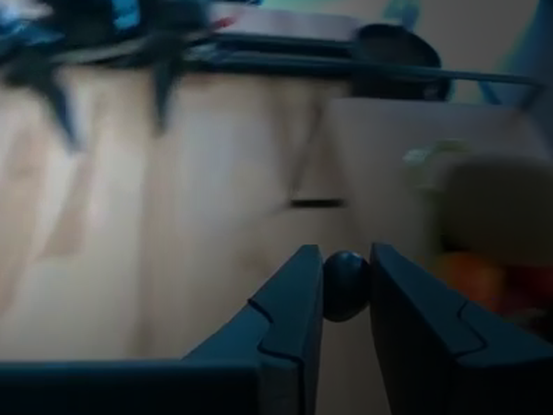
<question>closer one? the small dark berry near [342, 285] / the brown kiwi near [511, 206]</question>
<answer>the small dark berry</answer>
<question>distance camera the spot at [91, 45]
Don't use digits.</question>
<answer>thirty-six centimetres</answer>
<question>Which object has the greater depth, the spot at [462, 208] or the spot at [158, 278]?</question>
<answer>the spot at [158, 278]</answer>
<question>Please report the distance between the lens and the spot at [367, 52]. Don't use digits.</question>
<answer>fifty-five centimetres</answer>
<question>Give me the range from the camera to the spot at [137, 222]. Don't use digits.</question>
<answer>forty-six centimetres</answer>
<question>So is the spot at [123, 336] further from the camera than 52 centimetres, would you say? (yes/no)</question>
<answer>no</answer>
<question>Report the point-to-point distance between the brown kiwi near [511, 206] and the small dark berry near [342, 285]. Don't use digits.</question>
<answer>twelve centimetres</answer>
